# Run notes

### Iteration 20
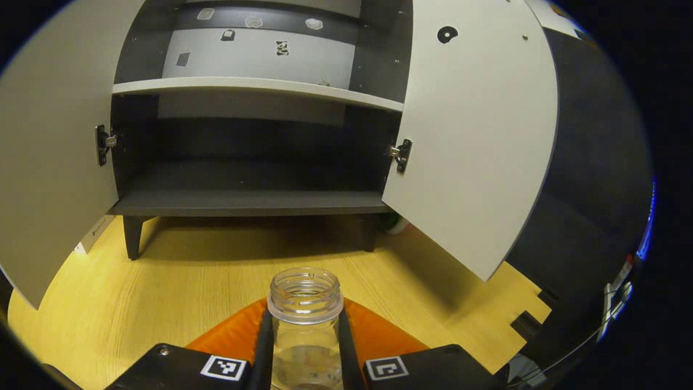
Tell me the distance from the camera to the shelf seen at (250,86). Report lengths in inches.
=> 9.6 inches
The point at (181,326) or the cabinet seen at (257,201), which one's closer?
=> the point at (181,326)

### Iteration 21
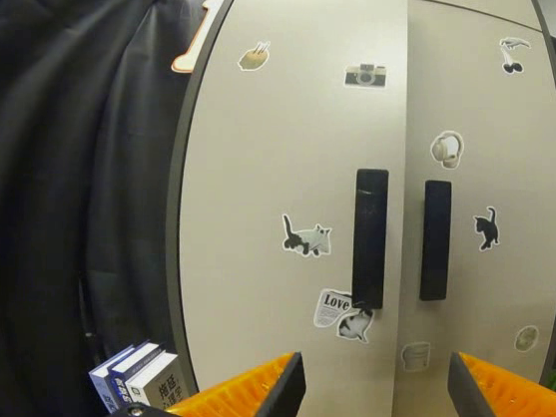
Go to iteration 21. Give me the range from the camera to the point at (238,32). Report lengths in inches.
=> 14.0 inches
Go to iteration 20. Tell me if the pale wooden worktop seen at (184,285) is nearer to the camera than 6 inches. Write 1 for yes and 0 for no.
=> 0
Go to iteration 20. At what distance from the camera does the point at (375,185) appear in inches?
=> 18.2 inches
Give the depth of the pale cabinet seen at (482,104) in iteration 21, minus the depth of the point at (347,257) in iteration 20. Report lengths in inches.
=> -5.4 inches
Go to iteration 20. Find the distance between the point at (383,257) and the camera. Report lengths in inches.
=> 18.8 inches
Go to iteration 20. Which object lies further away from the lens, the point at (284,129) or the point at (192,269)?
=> the point at (284,129)
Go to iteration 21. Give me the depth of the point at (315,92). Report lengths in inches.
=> 12.3 inches
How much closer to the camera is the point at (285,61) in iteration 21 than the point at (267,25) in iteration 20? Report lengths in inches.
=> 2.9 inches
